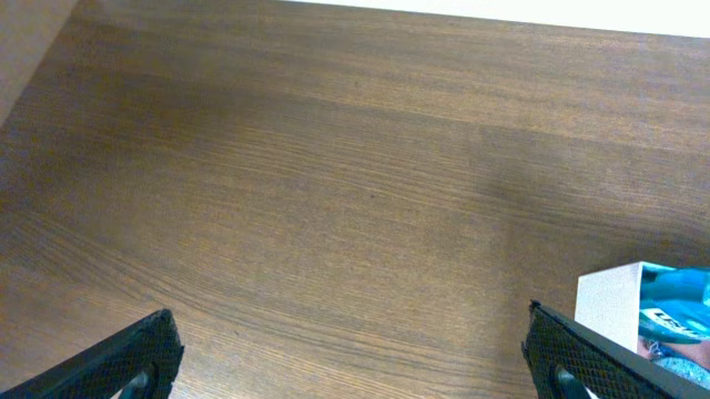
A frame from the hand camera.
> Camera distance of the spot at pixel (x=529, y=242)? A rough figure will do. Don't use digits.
Three hundred fifty millimetres.
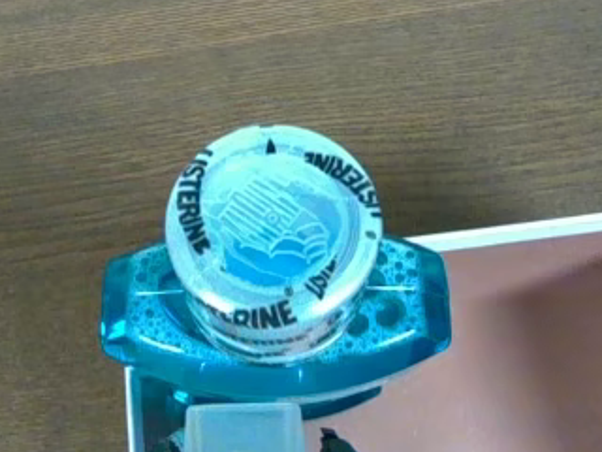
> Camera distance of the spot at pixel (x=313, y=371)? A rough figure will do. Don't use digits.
One hundred twenty-two millimetres.
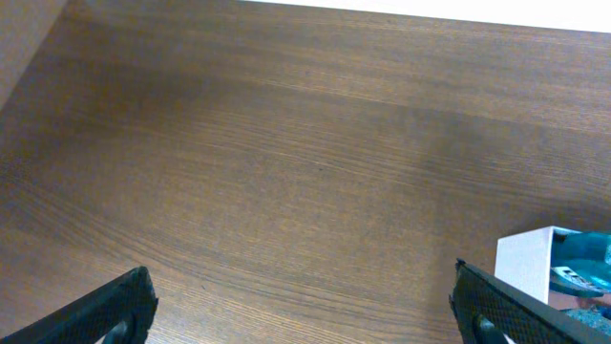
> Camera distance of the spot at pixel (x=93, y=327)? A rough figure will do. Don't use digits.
Sixty-nine millimetres.
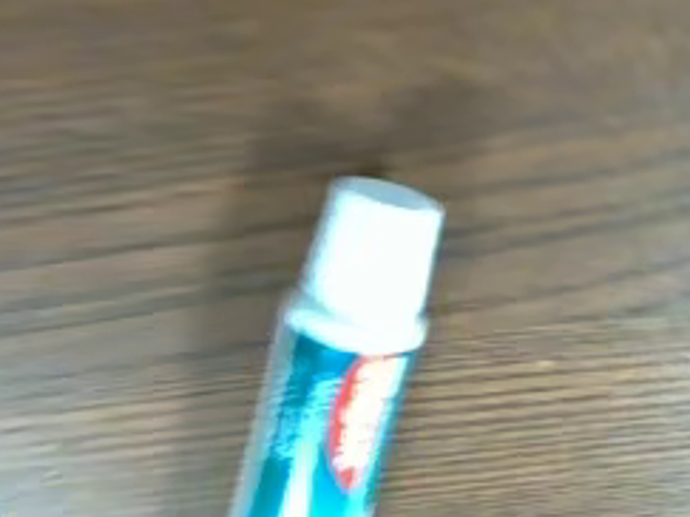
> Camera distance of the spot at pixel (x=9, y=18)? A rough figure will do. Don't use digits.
One hundred fifty-four millimetres.
